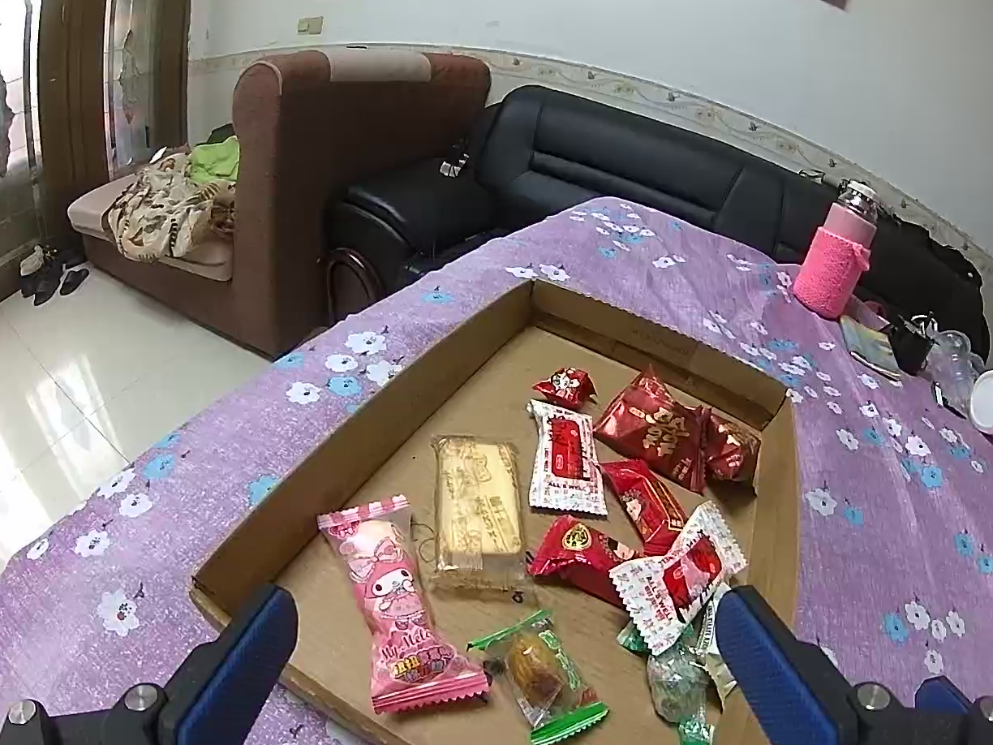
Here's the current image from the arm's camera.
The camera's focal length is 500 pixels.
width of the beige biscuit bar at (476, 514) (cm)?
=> 3.8
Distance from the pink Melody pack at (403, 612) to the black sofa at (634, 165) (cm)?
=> 152.8
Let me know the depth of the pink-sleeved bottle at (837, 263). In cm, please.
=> 49.3
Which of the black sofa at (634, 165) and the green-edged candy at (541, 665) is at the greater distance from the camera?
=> black sofa
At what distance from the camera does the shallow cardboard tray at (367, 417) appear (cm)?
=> 22.2
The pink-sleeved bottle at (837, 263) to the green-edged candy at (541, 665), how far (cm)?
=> 60.0
